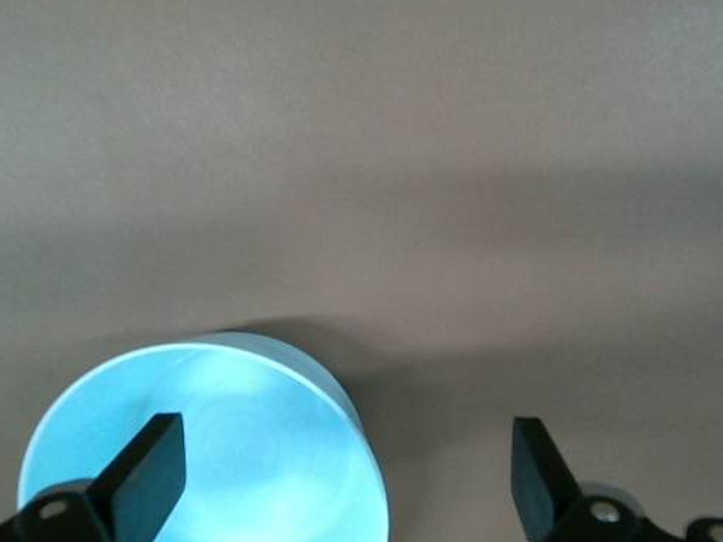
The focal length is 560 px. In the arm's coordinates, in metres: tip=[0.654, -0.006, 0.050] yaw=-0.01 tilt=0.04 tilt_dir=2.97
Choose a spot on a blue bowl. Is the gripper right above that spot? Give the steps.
Blue bowl: pixel (286, 494)
Where the gripper would land: (357, 410)
Error right in the image ≈ -0.032 m
Error up in the image ≈ -0.052 m
Image right, in the arm's axes = (cos(yaw), sin(yaw)) = (cos(-0.01), sin(-0.01)) = (1.000, -0.010)
Image up, in the arm's axes = (-sin(yaw), cos(yaw)) = (0.010, 1.000)
Move = error right × image right + error up × image up = -0.032 × (1.000, -0.010) + (-0.052) × (0.010, 1.000) = (-0.033, -0.052) m
Goal = tip + move = (0.654, -0.006) + (-0.033, -0.052) = (0.621, -0.058) m
Distance to move = √((-0.033)² + (-0.052)²) = 0.062 m
Lined up (within 0.02 m)? 0.062 ≥ 0.02, so no
